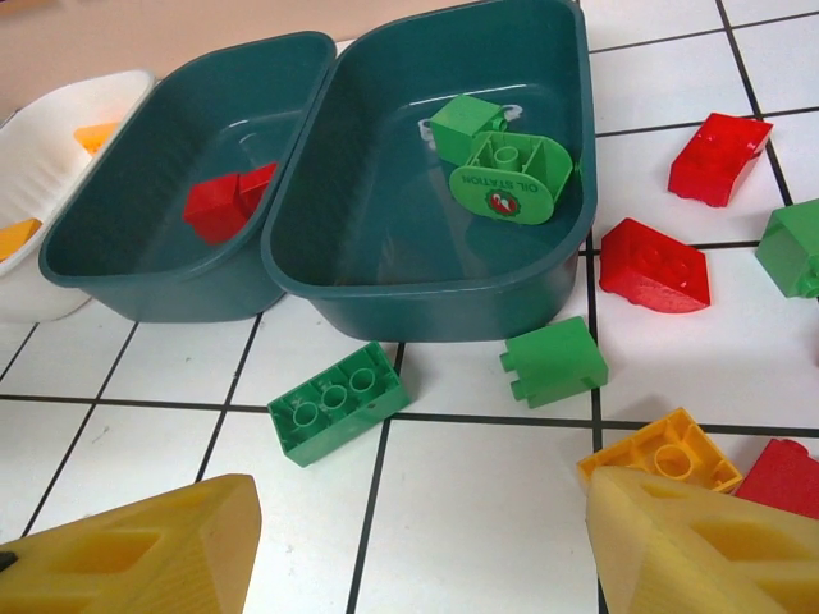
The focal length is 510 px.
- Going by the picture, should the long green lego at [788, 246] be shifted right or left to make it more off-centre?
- right
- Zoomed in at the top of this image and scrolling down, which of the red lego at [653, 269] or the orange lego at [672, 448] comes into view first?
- the red lego
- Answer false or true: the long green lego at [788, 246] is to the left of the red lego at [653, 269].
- false
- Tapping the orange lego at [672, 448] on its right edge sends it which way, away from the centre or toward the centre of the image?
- toward the centre
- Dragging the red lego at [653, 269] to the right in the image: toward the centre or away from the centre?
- away from the centre
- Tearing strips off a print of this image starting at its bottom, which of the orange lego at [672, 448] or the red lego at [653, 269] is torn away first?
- the orange lego
